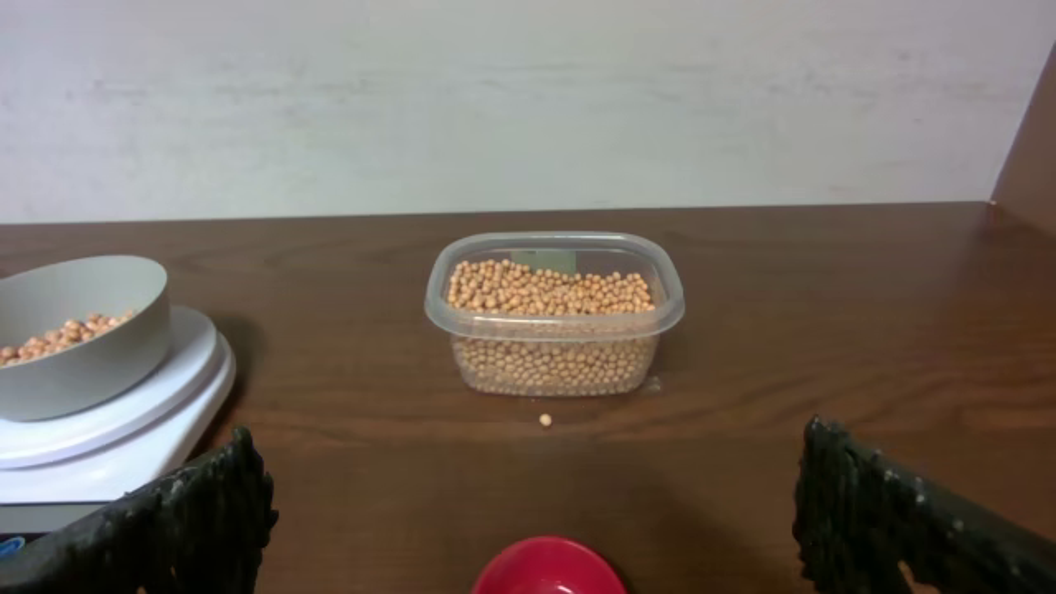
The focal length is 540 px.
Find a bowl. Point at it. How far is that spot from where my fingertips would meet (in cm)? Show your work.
Where the fingertips would meet: pixel (521, 491), depth ≈ 9.5 cm
Bowl: pixel (548, 566), depth ≈ 22.4 cm
Forward = object depth - fingertip depth = 22.4 - 9.5 = 12.9 cm
Right of the fingertips ≈ 1.1 cm
Down from the fingertips ≈ 8.0 cm
Distance = √(forward² + right² + down²) = √(12.9² + 1.1² + 8.0²) = 15.2 cm
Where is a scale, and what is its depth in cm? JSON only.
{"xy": [83, 456], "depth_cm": 28.6}
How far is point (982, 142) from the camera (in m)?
0.607
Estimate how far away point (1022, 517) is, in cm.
27.0
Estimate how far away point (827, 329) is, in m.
0.415
